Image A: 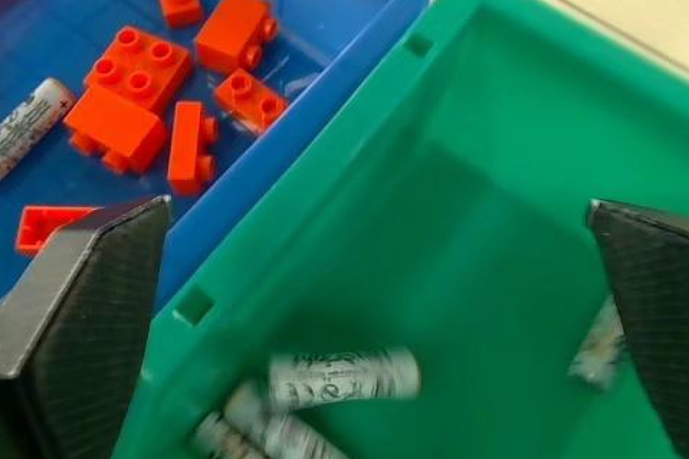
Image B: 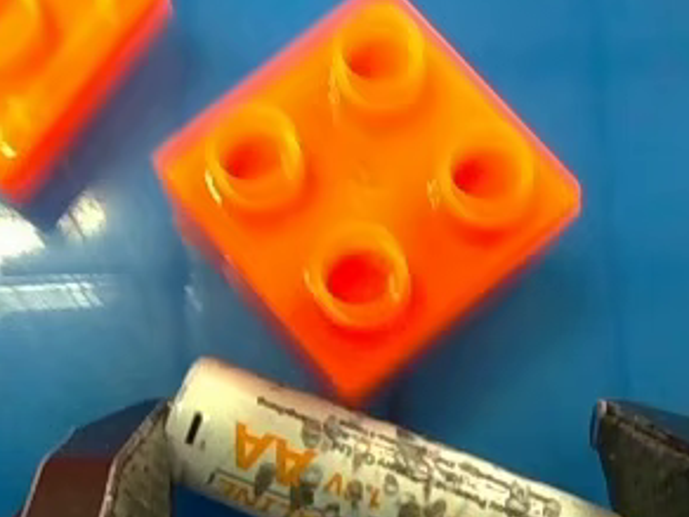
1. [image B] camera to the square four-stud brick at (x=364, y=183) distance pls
Roughly 10 centimetres from the viewpoint.
